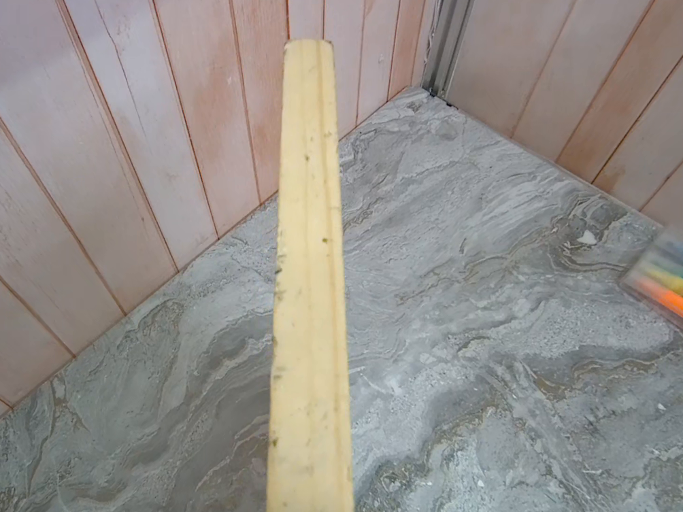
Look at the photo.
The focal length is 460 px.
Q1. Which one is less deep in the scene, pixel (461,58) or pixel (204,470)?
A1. That would be pixel (204,470).

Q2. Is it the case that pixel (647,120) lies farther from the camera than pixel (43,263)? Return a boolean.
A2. True

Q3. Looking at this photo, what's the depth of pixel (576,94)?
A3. It's roughly 66.7 cm from the lens.

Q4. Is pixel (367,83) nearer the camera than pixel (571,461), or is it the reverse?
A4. pixel (571,461)

